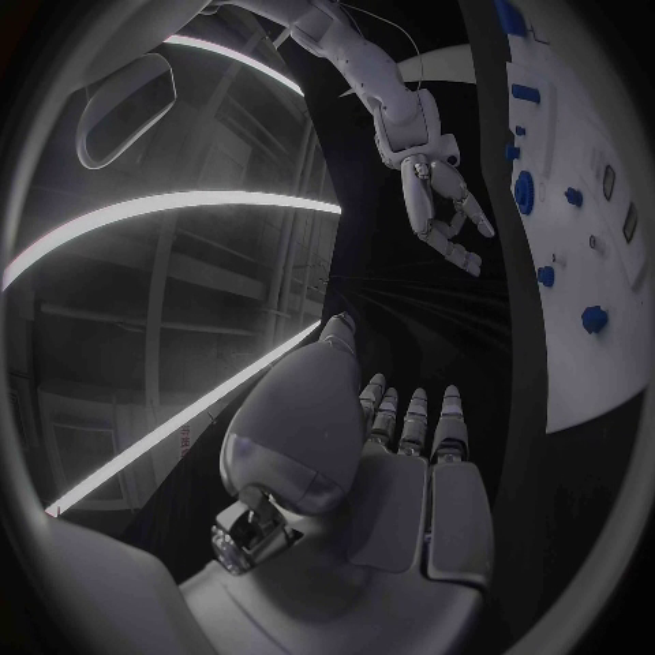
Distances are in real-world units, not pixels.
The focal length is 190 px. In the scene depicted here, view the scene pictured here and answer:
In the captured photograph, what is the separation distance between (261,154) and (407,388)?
2609mm

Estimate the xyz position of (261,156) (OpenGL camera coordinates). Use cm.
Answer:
(-88.4, 176.6, -193.0)

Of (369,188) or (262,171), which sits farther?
(262,171)

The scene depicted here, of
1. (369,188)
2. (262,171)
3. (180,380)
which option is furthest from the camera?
(262,171)

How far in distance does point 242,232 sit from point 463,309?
2208 mm

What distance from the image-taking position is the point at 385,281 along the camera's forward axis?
112.9cm

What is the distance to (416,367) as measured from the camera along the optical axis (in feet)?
2.52

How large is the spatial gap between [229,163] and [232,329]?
155.0 centimetres

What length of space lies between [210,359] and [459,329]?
2.26m

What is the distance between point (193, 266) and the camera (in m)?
1.46

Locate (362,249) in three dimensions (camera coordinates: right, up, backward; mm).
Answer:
(238, 473, -1345)

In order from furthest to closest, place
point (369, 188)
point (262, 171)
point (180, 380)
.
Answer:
point (262, 171)
point (180, 380)
point (369, 188)

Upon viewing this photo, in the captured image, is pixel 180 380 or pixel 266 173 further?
pixel 266 173

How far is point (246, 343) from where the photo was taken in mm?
2150

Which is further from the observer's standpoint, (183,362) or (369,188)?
(183,362)

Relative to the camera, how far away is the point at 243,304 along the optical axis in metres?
2.06

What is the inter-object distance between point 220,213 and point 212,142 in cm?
69.1

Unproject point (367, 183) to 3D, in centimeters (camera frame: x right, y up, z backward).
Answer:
(28.4, 88.0, -125.2)

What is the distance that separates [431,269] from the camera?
99.2 cm

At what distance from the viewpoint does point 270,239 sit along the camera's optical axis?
225.6 cm

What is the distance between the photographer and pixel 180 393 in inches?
63.29

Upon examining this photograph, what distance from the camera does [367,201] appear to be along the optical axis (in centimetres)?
138.0

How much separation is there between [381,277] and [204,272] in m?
1.60
